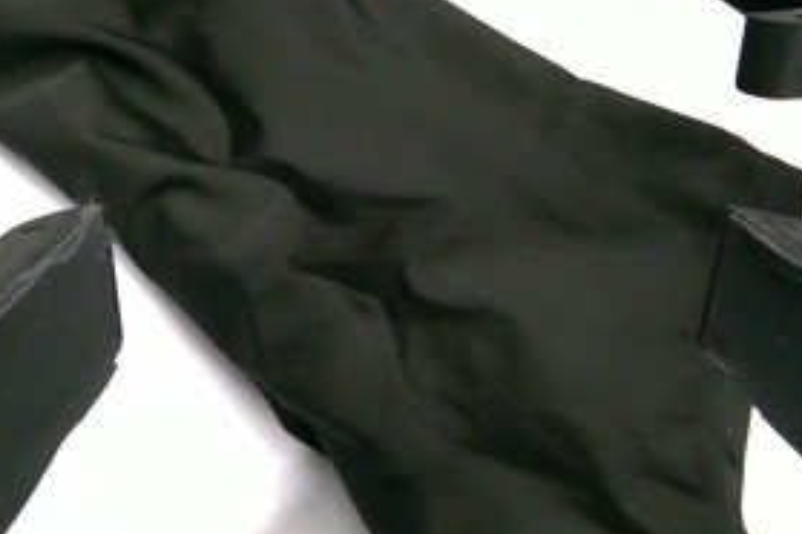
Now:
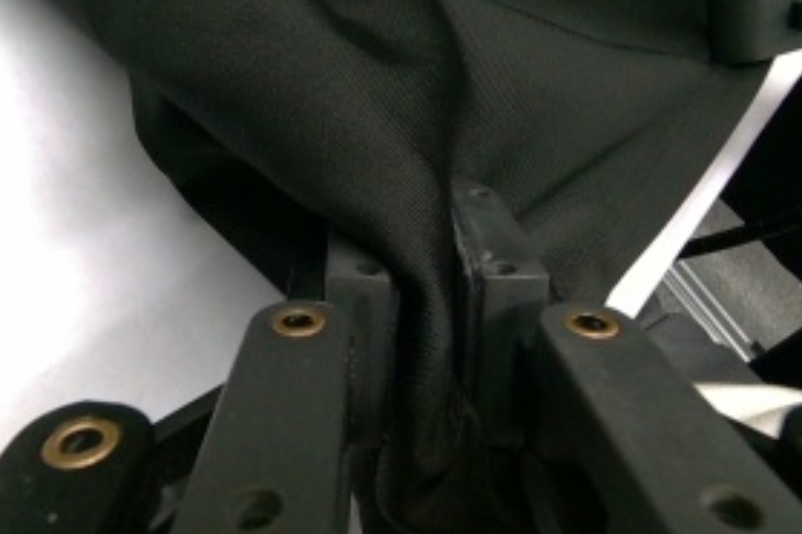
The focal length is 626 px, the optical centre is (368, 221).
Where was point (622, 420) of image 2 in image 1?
on the gripper
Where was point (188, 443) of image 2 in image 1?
on the gripper
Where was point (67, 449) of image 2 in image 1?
on the gripper
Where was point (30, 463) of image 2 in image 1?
on the gripper
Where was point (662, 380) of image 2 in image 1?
on the gripper
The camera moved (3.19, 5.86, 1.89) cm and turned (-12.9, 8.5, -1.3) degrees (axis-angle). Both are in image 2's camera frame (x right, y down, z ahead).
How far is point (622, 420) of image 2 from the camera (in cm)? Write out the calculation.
Match in image 1: it moves with the camera, so can't triangulate
Estimated depth ≈ 5.8 cm
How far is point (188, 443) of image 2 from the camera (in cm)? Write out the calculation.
Match in image 1: it moves with the camera, so can't triangulate
Estimated depth ≈ 6.8 cm
